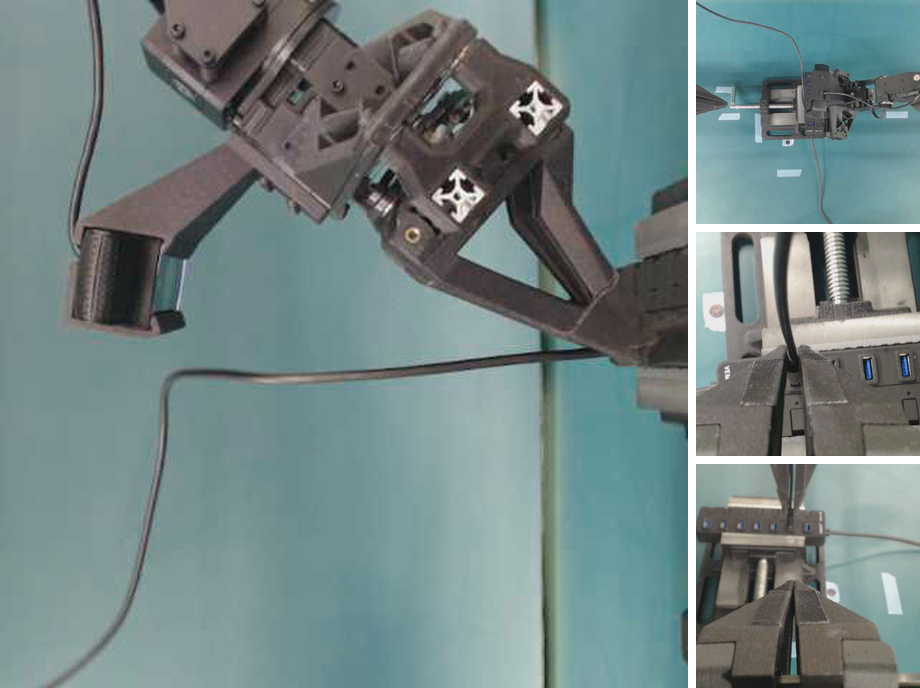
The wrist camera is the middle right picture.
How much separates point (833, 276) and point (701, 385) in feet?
0.404

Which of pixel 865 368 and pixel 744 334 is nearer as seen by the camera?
pixel 865 368

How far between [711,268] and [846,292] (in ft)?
0.372

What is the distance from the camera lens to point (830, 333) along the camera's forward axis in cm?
20.0

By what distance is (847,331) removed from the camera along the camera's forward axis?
200 mm

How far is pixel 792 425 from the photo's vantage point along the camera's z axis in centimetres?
19.0

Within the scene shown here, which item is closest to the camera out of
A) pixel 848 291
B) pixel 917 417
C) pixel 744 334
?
pixel 917 417

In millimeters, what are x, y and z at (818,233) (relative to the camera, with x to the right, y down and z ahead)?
(7, -78, 248)

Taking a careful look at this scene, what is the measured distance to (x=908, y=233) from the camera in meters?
0.269

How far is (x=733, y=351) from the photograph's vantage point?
0.245 m

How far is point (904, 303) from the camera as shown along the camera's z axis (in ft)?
0.752

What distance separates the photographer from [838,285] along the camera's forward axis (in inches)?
8.54

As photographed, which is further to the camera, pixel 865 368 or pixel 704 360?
pixel 704 360

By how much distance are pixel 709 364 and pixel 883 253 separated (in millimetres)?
145

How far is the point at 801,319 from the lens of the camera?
8.11 inches

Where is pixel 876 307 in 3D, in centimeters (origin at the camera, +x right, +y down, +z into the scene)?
(4.5, -2.4, 22.9)

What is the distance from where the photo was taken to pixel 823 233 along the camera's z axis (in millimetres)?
227

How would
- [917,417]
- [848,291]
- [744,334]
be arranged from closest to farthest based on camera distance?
[917,417] → [848,291] → [744,334]

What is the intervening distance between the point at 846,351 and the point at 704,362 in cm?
11.3

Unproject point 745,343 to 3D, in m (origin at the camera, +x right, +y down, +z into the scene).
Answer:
(-0.044, -0.001, 0.245)

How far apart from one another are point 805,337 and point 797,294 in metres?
0.043

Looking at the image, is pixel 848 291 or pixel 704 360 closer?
pixel 848 291

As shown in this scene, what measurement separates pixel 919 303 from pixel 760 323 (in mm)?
117
